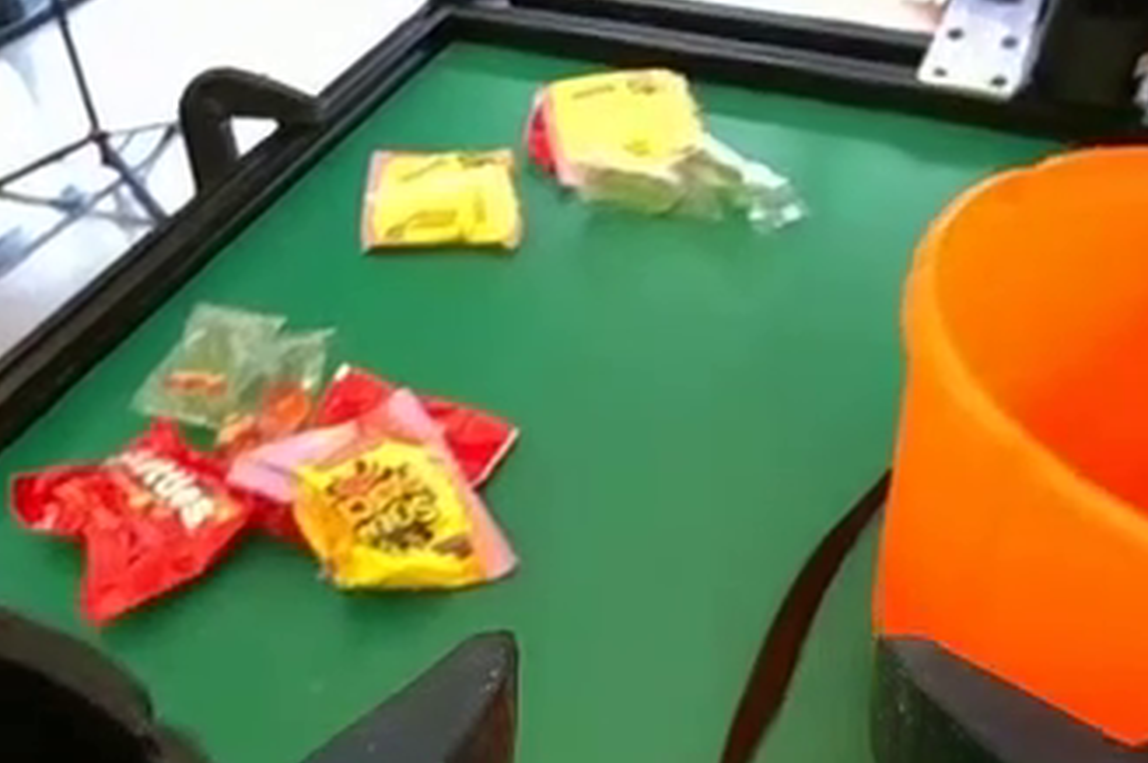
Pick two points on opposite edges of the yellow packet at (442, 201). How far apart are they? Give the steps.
Actual span ≈ 7.2 cm
Endpoints: (365, 201), (516, 201)
Span in the image = 516 - 365 = 151 px
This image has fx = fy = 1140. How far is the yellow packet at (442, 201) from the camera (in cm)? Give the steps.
Distance from the camera = focal length * actual span / span in the image = 1140 * 7.2 / 151 = 54.4 cm
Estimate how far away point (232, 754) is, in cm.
33.3
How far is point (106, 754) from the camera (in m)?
0.194
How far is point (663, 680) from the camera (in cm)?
35.0
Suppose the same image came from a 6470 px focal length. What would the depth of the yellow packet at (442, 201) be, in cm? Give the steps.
Distance from the camera = focal length * actual span / span in the image = 6470 * 7.2 / 151 = 308.5 cm
